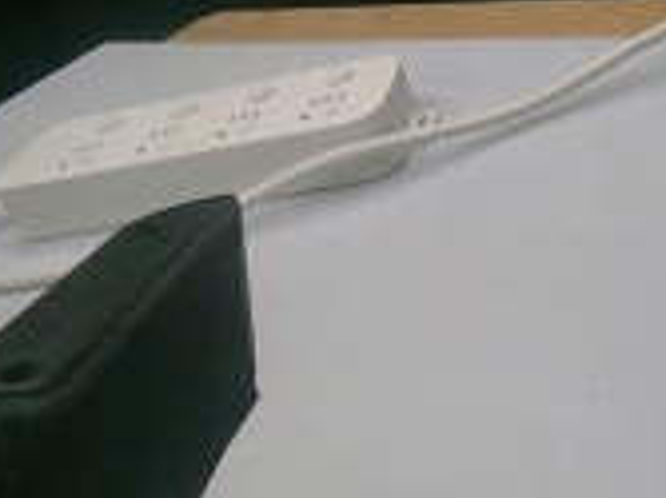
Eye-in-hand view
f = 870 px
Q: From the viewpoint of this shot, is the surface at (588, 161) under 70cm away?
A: Yes.
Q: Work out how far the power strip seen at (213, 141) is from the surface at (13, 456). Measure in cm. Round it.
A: 35
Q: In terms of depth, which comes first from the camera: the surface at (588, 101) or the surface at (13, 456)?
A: surface at (13, 456)
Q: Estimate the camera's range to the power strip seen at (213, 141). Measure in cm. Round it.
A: 41
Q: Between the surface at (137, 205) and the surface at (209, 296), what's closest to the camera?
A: surface at (209, 296)
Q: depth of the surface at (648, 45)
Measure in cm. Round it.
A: 38
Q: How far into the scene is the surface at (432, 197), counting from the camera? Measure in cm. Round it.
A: 36
